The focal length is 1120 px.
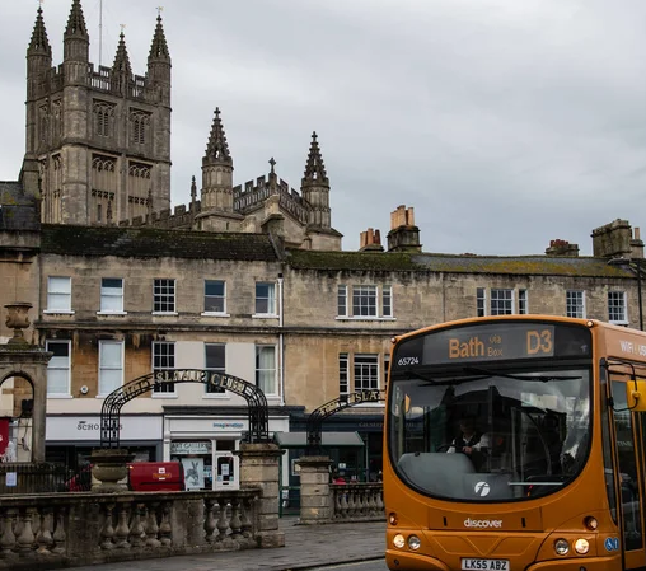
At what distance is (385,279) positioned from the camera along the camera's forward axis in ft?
149

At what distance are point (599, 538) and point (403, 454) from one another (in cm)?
229

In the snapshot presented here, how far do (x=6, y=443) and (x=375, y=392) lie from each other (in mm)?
13276

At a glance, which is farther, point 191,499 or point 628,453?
point 191,499

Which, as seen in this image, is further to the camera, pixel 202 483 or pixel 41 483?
pixel 202 483

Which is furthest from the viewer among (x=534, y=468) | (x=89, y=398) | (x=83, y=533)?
(x=89, y=398)

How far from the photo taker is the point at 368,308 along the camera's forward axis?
45092 mm

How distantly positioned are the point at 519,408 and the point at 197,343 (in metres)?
32.0

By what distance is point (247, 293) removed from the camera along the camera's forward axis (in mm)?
43781

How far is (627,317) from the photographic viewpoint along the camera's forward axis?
47443 millimetres

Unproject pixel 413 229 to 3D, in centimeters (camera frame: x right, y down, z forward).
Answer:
(405, -249, 5016)

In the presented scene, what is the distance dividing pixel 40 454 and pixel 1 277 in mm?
14881

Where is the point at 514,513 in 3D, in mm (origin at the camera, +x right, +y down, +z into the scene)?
(1909, 2271, 11304)

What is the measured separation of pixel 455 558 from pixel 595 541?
1458mm

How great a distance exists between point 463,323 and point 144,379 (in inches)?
784

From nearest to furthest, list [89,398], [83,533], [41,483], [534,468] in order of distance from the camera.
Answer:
1. [534,468]
2. [83,533]
3. [41,483]
4. [89,398]

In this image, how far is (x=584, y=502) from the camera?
36.3 ft

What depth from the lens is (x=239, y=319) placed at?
43.5 meters

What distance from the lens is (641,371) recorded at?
1254cm

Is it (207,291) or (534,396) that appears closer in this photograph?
(534,396)

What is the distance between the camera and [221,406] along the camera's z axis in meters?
43.0

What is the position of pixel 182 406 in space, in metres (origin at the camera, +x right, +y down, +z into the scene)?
(-5.29, 4.55, 42.38)

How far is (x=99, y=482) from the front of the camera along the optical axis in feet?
79.1
